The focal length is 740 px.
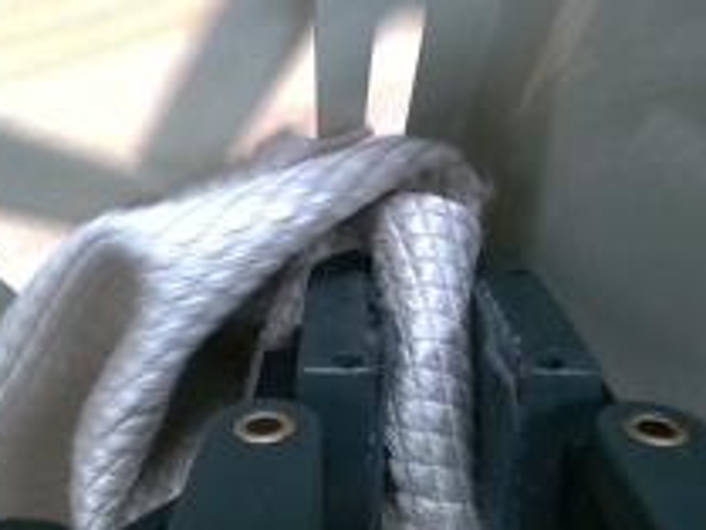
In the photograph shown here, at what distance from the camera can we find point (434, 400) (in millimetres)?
95

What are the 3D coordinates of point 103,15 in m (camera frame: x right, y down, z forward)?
(-0.079, -0.079, 0.232)

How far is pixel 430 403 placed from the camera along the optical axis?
0.313 ft

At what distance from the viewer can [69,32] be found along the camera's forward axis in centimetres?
22.9

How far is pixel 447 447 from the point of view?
9.3 centimetres

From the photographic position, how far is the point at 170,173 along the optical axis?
0.704 ft

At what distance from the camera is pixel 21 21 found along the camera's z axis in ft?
0.76

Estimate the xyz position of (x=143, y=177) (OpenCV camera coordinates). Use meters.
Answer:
(-0.061, -0.026, 0.214)

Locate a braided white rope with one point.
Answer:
(140, 373)

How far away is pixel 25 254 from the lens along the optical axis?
0.671ft

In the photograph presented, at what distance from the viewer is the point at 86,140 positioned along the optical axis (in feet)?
0.71
